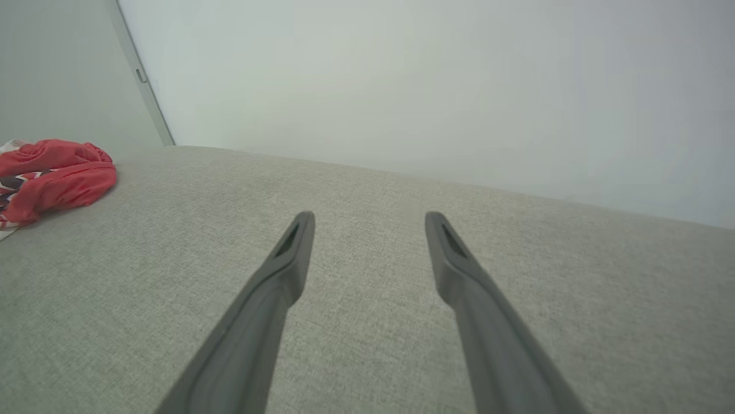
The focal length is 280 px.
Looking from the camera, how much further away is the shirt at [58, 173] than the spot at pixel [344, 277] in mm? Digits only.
99
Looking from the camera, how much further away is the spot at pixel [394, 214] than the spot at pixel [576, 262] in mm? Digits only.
63
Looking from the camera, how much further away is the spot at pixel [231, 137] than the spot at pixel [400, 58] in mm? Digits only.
279
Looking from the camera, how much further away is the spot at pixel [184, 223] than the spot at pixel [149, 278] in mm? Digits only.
60
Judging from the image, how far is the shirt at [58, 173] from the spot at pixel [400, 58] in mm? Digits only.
485
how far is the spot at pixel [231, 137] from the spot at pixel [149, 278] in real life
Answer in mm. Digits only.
627
